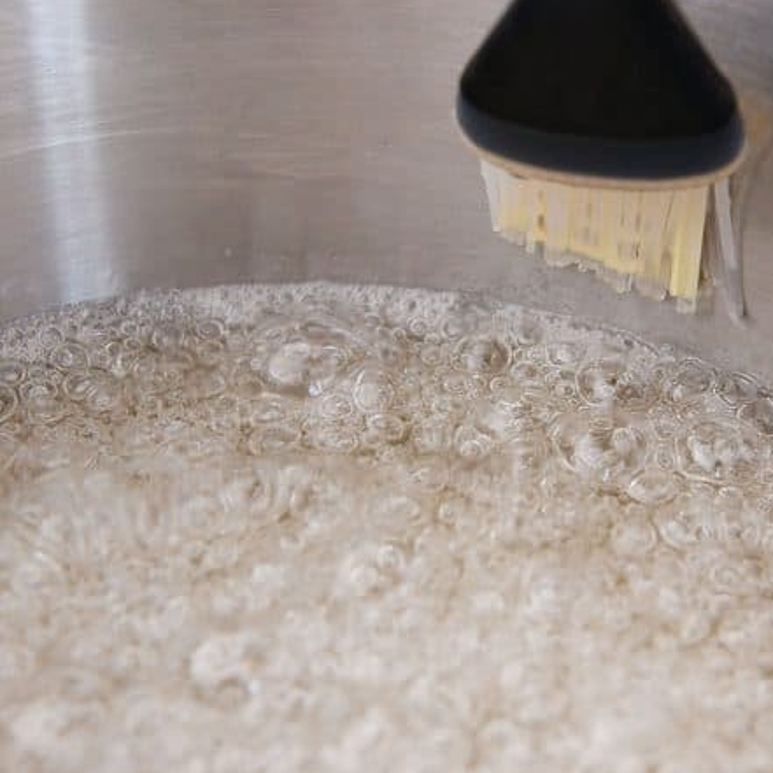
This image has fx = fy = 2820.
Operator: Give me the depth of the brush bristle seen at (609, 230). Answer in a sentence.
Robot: Relative to the camera, the brush bristle seen at (609, 230) sits at a depth of 16.4 in.
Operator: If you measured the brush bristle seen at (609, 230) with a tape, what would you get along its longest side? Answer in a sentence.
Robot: The estimated length of the brush bristle seen at (609, 230) is 1.3 in.
